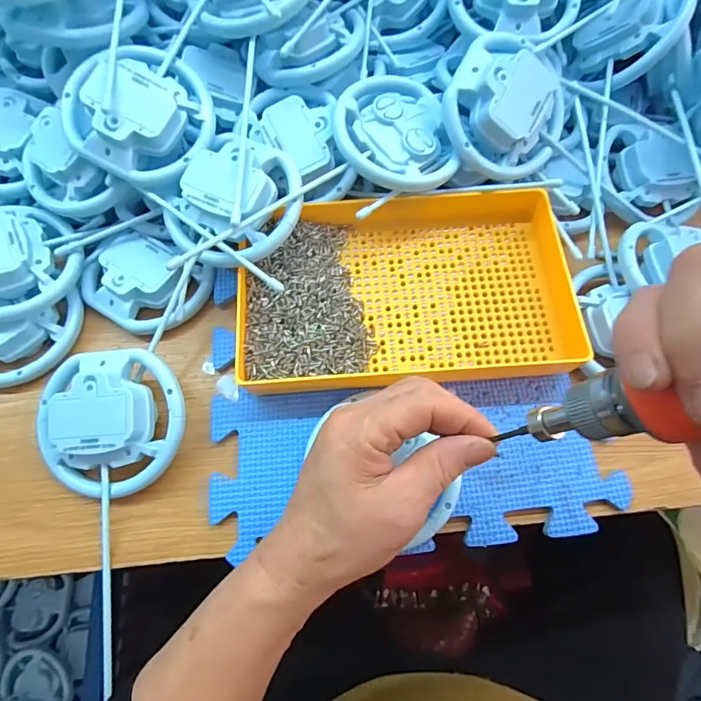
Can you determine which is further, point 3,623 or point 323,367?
point 3,623

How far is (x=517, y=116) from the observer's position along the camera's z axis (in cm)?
32.7

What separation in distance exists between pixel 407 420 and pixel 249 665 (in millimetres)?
128

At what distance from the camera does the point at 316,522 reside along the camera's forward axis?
196mm

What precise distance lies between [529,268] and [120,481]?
34.3 centimetres

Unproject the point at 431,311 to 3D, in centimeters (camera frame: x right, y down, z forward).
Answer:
(6.3, -3.0, 34.5)

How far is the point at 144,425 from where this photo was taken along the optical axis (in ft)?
0.98

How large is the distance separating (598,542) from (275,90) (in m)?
0.54

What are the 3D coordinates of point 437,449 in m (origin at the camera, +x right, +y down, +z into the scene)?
(0.041, 0.047, 0.209)

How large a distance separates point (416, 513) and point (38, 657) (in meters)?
0.69

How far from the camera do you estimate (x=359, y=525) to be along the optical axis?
19.4cm

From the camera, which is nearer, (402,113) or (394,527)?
(394,527)

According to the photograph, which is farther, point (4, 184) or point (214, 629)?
point (4, 184)

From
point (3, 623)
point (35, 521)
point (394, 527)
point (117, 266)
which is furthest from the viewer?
point (3, 623)

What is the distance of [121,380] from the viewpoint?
0.30 m

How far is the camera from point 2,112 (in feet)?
1.19

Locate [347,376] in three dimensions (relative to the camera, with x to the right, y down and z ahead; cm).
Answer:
(-0.2, 1.9, 31.9)

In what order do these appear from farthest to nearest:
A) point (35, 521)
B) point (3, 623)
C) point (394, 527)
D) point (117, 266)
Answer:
1. point (3, 623)
2. point (117, 266)
3. point (35, 521)
4. point (394, 527)

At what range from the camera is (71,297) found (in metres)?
0.35

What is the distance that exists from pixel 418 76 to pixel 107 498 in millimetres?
419

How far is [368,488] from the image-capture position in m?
0.20

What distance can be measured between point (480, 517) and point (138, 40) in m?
0.47

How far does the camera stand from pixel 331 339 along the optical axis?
325mm
